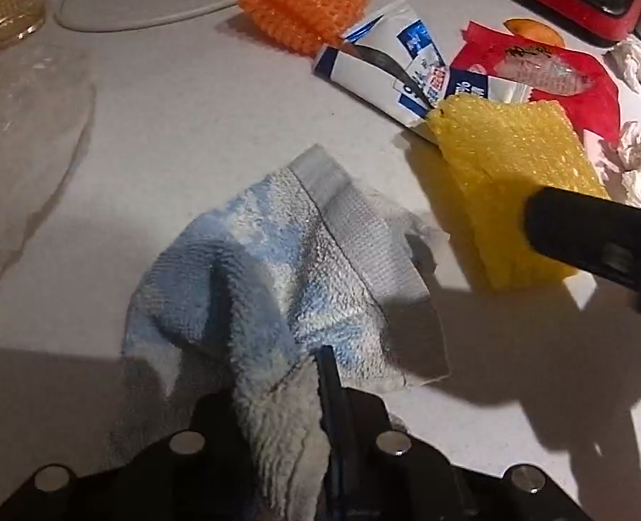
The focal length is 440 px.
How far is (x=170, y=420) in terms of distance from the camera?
0.401 feet

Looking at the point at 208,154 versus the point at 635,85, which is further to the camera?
the point at 635,85

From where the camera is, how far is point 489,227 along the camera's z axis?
0.528ft

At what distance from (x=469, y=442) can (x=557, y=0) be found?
382mm

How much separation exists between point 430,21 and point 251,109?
0.562 ft

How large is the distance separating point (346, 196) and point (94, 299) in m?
0.105

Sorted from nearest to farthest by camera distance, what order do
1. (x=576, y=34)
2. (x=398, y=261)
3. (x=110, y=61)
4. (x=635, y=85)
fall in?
(x=398, y=261)
(x=110, y=61)
(x=635, y=85)
(x=576, y=34)

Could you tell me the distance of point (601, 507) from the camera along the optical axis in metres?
0.123

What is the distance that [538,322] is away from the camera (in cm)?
16.2

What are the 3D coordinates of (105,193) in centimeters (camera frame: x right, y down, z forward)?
(-9.2, -2.9, 17.1)

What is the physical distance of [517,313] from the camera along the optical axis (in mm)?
163

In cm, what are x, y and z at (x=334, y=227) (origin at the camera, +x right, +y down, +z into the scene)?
(0.5, -1.2, 16.3)

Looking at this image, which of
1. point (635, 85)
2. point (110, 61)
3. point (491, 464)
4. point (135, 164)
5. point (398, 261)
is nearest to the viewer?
point (491, 464)

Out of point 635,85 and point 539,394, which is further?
point 635,85

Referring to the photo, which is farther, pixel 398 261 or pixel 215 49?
pixel 215 49

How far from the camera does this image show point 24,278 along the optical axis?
0.145 m

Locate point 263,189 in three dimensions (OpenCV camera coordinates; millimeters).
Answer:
(-22, -28, 171)

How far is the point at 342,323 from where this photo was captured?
14.6cm

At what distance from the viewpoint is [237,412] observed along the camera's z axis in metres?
0.089

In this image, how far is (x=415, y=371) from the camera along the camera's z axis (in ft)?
0.473

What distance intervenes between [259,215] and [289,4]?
13.7cm

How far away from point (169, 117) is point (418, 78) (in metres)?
0.128

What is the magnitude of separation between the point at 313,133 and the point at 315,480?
0.530 ft
